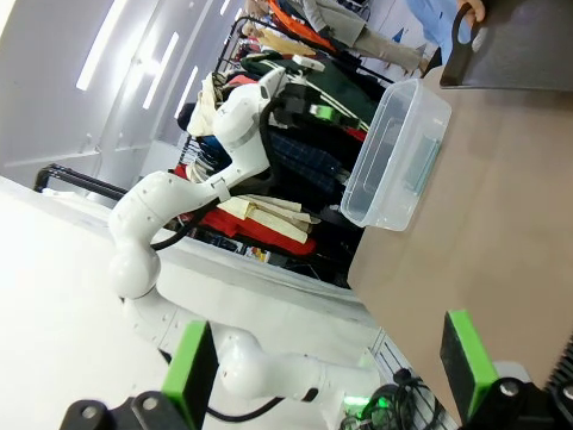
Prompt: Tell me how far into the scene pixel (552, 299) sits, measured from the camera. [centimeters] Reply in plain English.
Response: Pixel (552, 299) lies at roughly 41.0 centimeters from the camera.

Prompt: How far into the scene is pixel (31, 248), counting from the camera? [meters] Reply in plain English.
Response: Pixel (31, 248) appears at a camera distance of 1.048 meters.

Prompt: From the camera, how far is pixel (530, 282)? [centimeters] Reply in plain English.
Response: The distance from the camera to pixel (530, 282) is 45.4 centimeters.

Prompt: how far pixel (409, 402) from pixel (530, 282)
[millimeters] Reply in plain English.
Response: From pixel (409, 402) to pixel (530, 282) it is 311 millimeters.

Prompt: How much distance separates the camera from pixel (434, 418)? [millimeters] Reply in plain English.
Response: The camera is separated from pixel (434, 418) by 571 millimeters.

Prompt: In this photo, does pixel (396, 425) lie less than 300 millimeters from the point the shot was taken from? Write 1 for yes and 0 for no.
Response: 0

